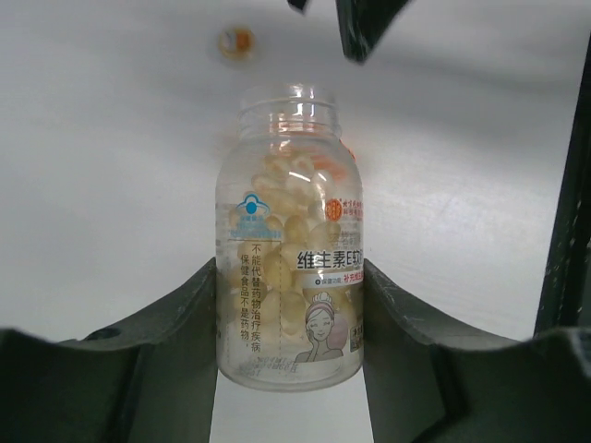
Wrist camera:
Looking at this photo, is pixel (372, 389) farther from the camera than pixel (39, 303)? True or false?
false
how far apart pixel (273, 256) and pixel (372, 389)
A rough figure will do. Tell me briefly.
About 5 cm.
What's the distance to pixel (273, 256) from the camera position? A rough figure will do. Tell me briefly.
Roughly 11 cm from the viewpoint.
How far back from the lens is pixel (27, 241)? A rough figure will do. Answer in a sentence.
It's roughly 35 cm from the lens.
